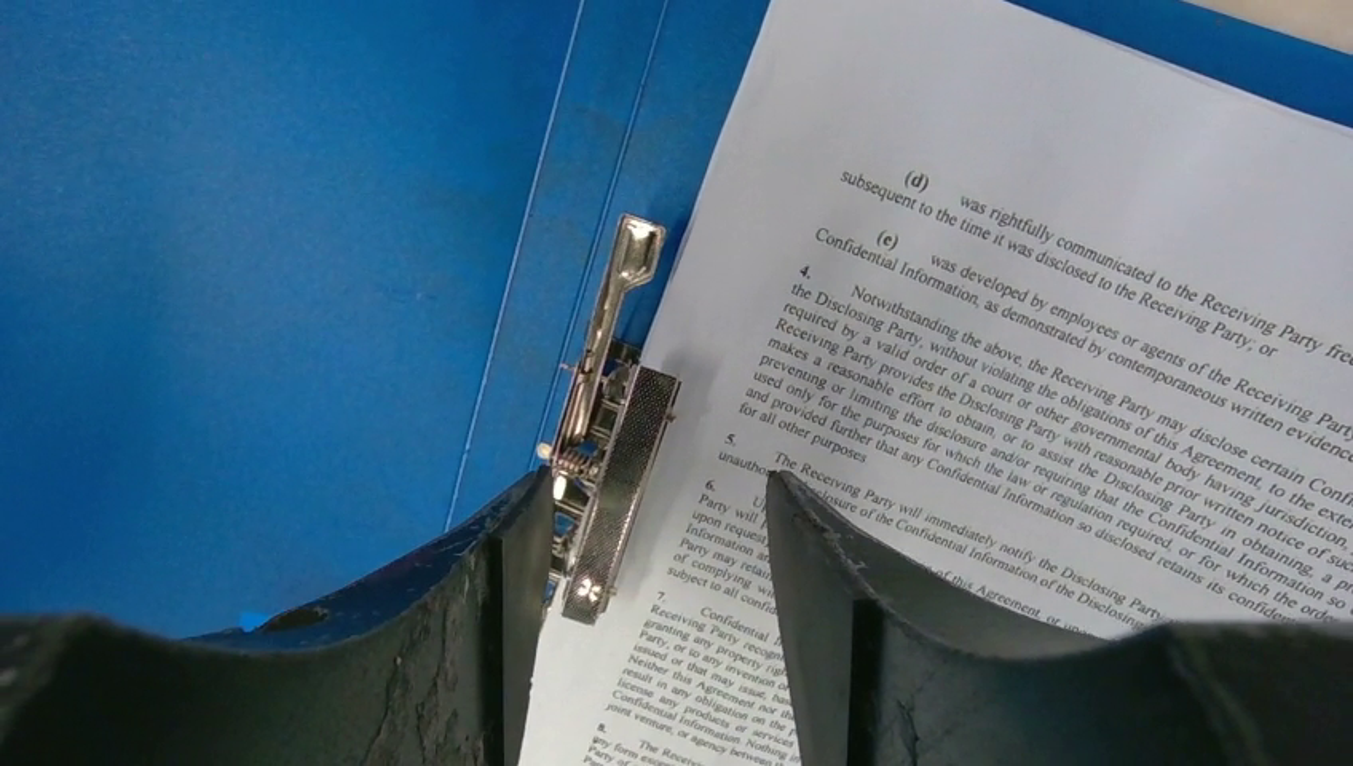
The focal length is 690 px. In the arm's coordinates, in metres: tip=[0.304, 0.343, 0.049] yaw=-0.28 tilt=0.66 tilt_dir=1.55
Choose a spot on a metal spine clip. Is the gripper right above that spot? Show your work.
Metal spine clip: pixel (610, 428)
Spot straight below the gripper: (683, 439)
Offset right in the image ≈ -0.016 m
Offset up in the image ≈ 0.006 m
Image right, in the arm's axes = (cos(yaw), sin(yaw)) = (cos(-0.28), sin(-0.28)) = (0.961, -0.276)
Image up, in the arm's axes = (-sin(yaw), cos(yaw)) = (0.276, 0.961)
Move = offset right * image right + offset up * image up = -0.016 * (0.961, -0.276) + 0.006 * (0.276, 0.961) = (-0.014, 0.010) m
Target = tip + move = (0.304, 0.343) + (-0.014, 0.010) = (0.290, 0.353) m
Length of the move = sqrt((-0.014)^2 + 0.010^2) = 0.017 m
Lined up (within 0.02 m)? 0.017 < 0.02, so yes
